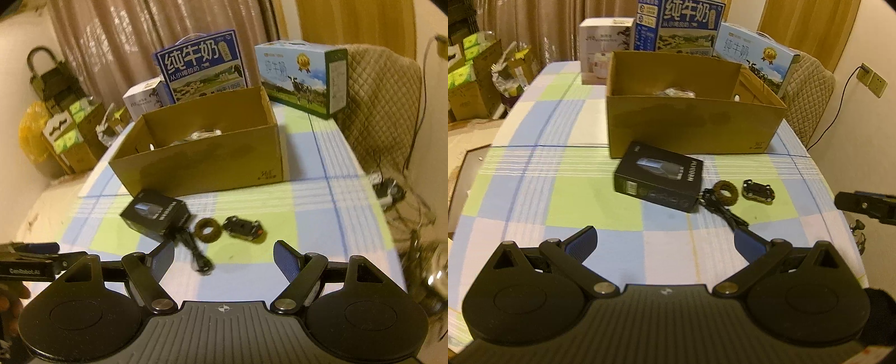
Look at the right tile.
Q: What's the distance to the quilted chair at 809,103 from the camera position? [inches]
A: Around 30.6 inches
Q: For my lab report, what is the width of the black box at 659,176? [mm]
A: Around 88 millimeters
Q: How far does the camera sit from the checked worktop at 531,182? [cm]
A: Around 30.9 centimeters
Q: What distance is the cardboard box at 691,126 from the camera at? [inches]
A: Around 13.4 inches
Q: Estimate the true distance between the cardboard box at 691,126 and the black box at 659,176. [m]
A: Around 0.106 meters
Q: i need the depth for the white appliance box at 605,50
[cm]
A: Around 44.8 centimeters
